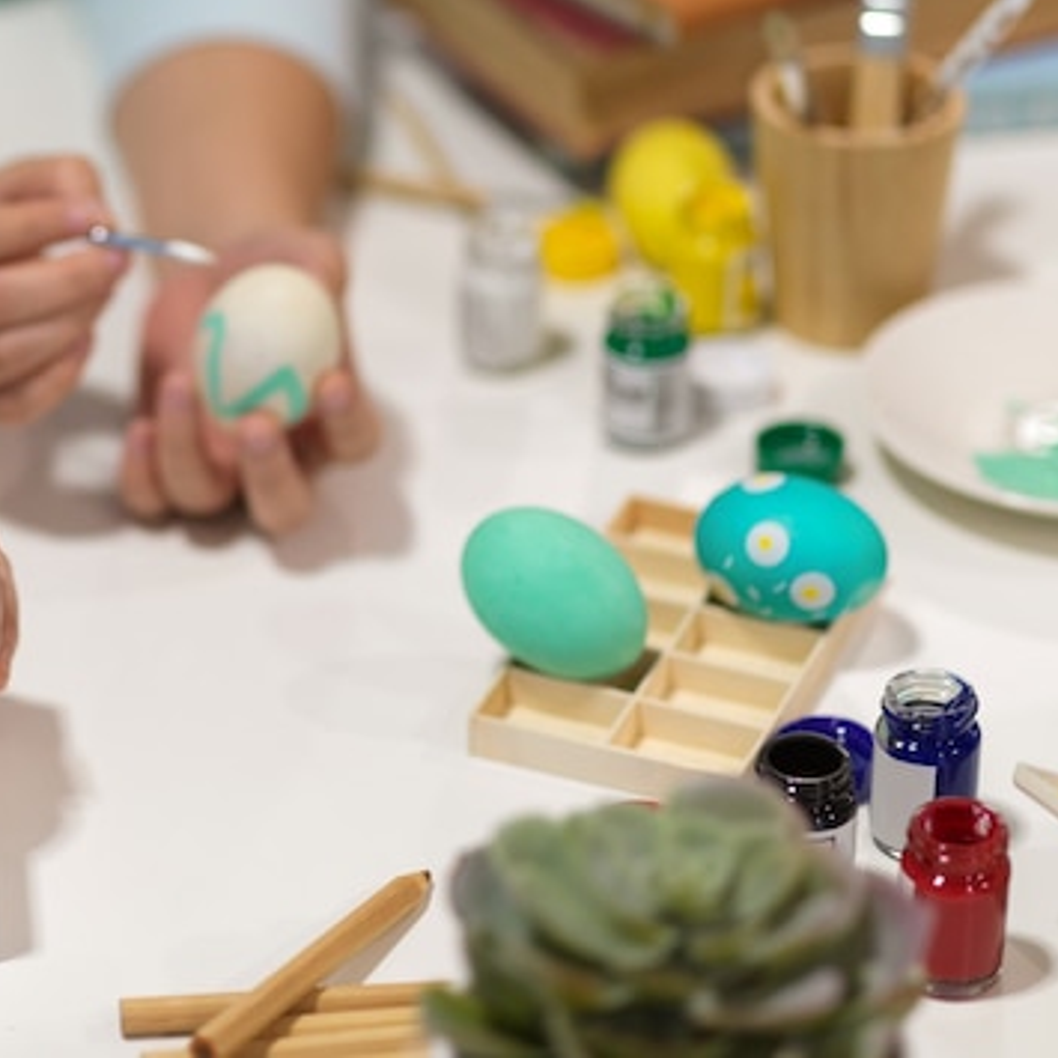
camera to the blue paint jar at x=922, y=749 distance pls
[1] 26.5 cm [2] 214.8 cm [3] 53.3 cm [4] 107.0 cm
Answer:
4
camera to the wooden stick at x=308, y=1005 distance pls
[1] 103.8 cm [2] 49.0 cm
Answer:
1
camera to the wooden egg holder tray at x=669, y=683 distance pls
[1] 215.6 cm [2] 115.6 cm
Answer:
2
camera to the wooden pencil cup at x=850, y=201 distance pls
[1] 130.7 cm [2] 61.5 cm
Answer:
1
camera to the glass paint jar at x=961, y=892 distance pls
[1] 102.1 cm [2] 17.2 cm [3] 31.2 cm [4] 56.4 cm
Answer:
1
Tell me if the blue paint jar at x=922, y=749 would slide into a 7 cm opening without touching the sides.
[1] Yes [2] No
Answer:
1
